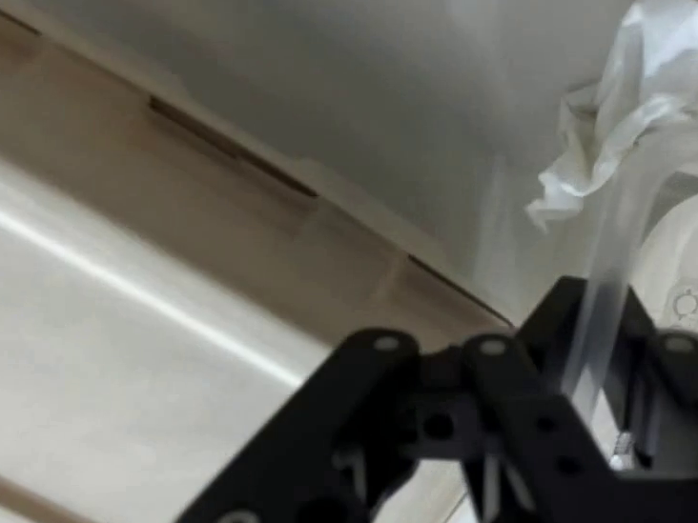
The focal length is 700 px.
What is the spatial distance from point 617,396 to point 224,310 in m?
0.10

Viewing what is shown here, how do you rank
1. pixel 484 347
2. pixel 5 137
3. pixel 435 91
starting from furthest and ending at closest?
pixel 435 91
pixel 5 137
pixel 484 347

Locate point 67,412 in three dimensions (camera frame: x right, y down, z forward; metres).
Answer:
(-0.079, 0.043, 0.213)

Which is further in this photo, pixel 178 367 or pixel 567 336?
pixel 178 367

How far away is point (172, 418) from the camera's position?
20.8 cm

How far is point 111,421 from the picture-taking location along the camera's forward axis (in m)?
0.21

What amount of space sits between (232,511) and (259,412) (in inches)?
4.37

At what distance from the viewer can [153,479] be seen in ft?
0.70

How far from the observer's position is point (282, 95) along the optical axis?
0.24 meters

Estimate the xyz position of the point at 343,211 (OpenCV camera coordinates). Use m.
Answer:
(-0.001, -0.015, 0.210)

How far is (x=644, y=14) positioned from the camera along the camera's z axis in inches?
7.72

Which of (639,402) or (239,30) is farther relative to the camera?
(239,30)

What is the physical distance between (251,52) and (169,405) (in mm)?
116

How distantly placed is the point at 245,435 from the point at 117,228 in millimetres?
67

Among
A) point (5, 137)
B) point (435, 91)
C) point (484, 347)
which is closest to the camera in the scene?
point (484, 347)

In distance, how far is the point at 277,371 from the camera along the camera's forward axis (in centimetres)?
19.7

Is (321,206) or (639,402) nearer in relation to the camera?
(639,402)

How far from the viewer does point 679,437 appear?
111 mm

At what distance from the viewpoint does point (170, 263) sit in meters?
0.19

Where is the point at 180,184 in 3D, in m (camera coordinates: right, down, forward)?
(-0.046, -0.021, 0.202)

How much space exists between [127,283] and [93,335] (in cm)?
1.9

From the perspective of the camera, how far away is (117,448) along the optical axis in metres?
0.21

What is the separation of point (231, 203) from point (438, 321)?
0.07 m
